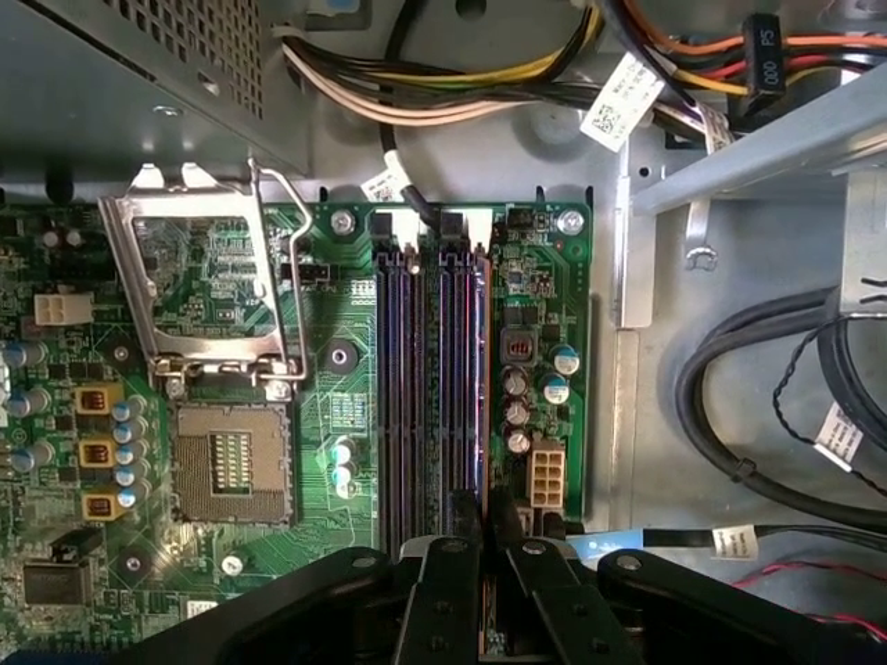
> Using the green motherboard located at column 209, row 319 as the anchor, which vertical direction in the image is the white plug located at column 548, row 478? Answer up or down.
Down.
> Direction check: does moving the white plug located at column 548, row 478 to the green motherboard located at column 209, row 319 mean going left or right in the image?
Left.
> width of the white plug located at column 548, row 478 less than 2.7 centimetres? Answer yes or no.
Yes.
